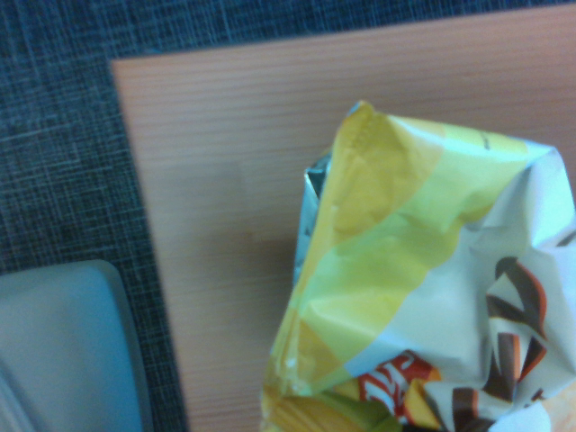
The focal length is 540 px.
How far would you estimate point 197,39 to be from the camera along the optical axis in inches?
25.07

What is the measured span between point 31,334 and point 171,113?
1.048ft

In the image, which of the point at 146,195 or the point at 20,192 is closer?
the point at 146,195

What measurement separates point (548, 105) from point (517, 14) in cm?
3.3

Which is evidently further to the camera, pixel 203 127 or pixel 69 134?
pixel 69 134

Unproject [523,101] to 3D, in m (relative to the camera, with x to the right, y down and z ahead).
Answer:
(0.081, -0.038, 0.190)

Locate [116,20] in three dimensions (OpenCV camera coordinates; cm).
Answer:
(-19.9, -21.9, 63.5)

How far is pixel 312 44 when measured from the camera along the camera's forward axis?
0.186 metres

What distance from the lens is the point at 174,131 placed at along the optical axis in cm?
19.3

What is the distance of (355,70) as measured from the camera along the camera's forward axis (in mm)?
188

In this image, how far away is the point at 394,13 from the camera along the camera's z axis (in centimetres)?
62.5

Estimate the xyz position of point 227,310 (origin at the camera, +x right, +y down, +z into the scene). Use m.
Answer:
(-0.024, 0.038, 0.207)

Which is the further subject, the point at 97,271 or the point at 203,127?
the point at 97,271

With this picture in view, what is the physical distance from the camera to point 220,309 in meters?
0.207

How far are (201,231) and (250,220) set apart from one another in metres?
0.019

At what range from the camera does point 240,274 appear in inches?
8.02

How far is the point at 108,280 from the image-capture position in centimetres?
62.6

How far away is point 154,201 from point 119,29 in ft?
1.660

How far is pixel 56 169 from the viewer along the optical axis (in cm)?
66.1

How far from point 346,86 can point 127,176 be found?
1.693 feet

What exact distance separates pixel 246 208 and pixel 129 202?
498 millimetres
